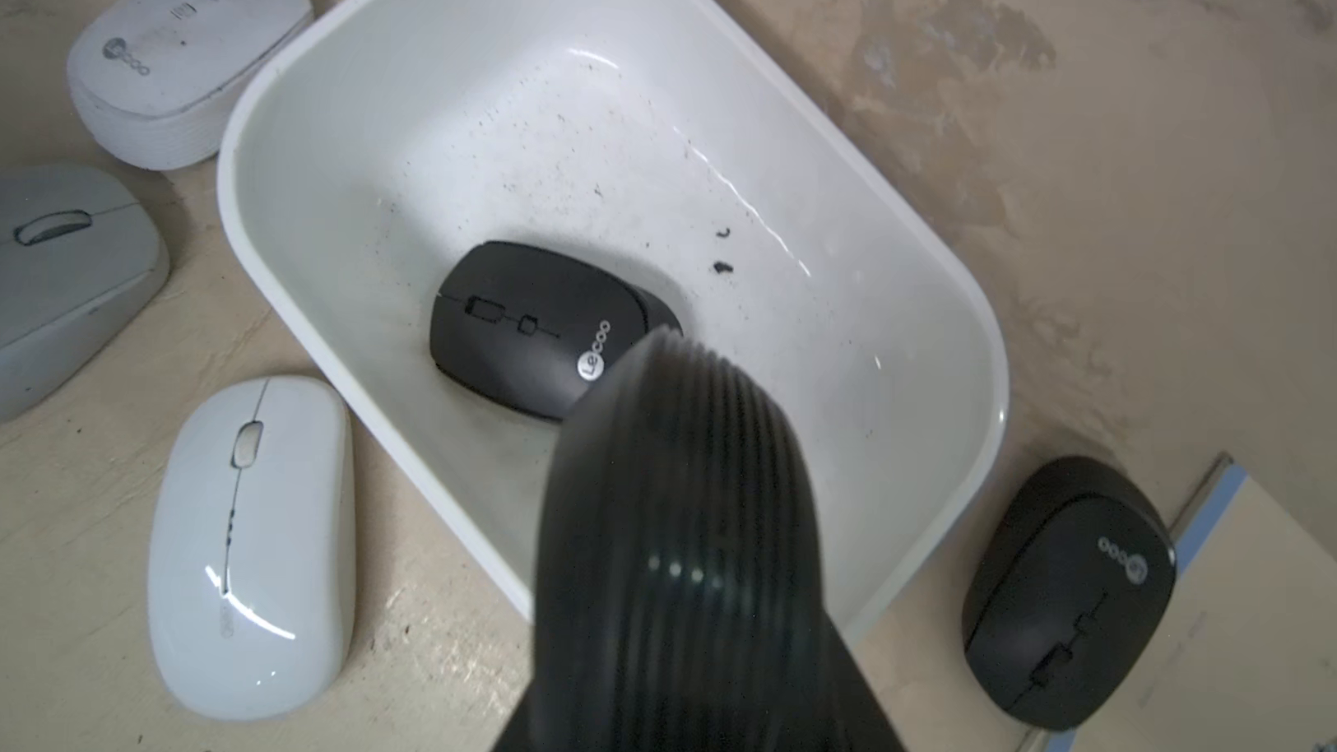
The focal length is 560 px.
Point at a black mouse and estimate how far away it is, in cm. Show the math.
Location: (1071, 589)
Edges: (1001, 707), (1131, 483)
Size in the image = √((1131 - 1001)² + (707 - 483)²) = 259 px
Actual size ≈ 9.6 cm
Distance = focal length · actual size / size in the image = 560 · 9.6 / 259 = 20.8 cm
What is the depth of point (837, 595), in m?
0.188
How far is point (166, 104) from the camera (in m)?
0.216
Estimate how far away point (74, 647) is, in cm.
20.5
